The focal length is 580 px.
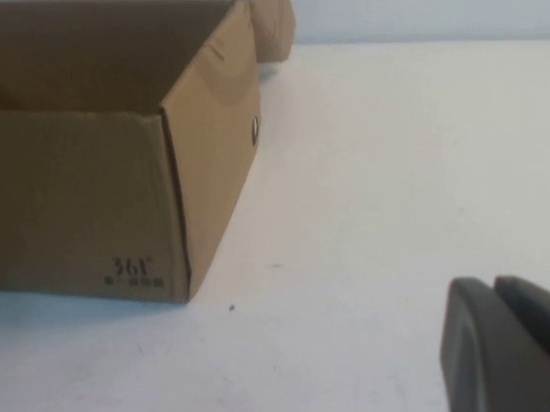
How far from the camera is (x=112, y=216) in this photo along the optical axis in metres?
0.302

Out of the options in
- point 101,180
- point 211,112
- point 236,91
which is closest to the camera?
point 101,180

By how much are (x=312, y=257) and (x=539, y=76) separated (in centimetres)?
38.3

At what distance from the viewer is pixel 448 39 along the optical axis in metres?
0.738

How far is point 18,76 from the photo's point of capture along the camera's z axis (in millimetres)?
534

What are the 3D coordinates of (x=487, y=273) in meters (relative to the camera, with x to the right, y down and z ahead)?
(0.129, 0.041, 0.363)

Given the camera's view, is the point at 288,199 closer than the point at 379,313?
No

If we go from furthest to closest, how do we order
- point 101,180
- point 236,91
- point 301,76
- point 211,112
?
point 301,76 > point 236,91 > point 211,112 > point 101,180

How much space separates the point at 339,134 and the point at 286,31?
0.523 ft

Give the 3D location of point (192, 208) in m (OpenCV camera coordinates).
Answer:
(-0.044, 0.002, 0.311)

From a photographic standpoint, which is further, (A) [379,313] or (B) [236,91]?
(B) [236,91]

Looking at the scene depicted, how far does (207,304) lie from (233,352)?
0.044 meters

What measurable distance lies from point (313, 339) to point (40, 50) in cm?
36.8

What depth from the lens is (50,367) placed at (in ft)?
1.042

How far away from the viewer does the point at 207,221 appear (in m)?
0.344

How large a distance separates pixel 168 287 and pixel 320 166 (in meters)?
0.194

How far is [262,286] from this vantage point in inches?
14.32

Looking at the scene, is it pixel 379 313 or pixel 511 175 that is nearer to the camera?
pixel 379 313

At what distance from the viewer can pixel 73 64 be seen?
524 mm

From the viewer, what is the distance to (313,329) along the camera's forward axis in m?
0.328

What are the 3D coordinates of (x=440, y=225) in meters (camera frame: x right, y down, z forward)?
(0.114, 0.013, 0.408)

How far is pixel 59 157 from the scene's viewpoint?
28.3 centimetres

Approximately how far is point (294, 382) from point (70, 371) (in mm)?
120
